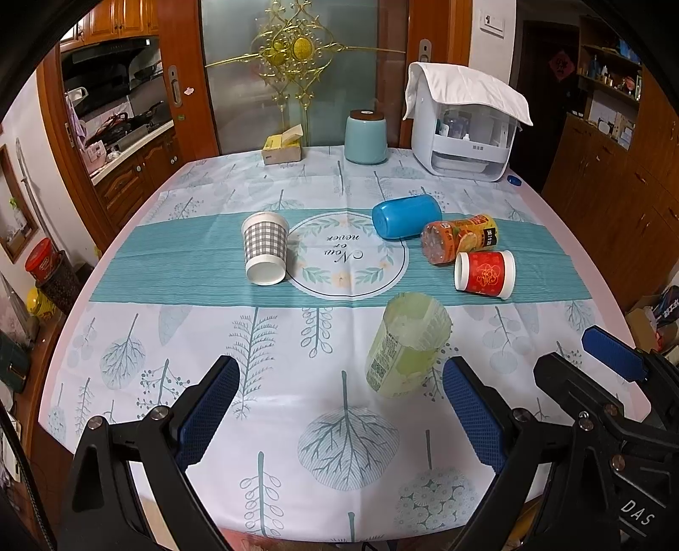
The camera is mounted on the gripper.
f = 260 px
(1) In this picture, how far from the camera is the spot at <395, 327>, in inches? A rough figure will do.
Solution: 7 inches
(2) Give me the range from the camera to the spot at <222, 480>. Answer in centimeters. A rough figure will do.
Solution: 19 centimeters
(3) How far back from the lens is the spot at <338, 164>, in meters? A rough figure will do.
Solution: 0.62 meters
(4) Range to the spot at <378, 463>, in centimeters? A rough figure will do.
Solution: 21 centimeters
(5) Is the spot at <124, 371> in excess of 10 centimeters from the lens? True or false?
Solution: true
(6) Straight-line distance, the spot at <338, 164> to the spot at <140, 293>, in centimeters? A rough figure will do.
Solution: 54 centimeters
